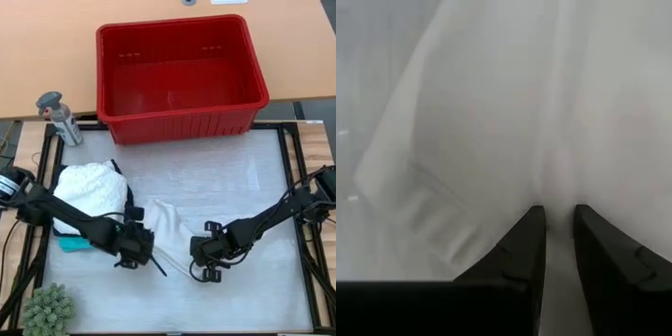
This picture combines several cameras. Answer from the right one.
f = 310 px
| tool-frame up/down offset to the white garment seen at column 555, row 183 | Up 12 mm |
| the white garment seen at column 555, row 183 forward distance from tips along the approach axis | 6 mm |
